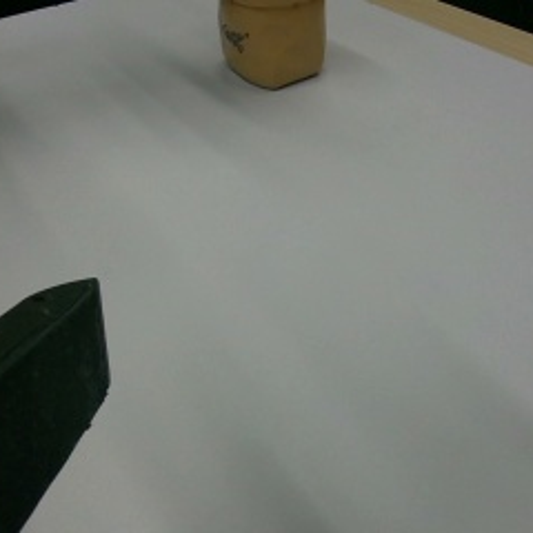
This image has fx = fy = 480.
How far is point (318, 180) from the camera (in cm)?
27.9
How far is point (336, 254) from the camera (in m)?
0.239
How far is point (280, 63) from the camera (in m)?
0.337
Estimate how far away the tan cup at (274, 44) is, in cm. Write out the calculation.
Actual span ≈ 7.2 cm
Edge pixels: (223, 44), (323, 44)
Span in the image = 323 - 223 = 100 px
Distance = focal length · actual span / span in the image = 480 · 7.2 / 100 = 34.6 cm
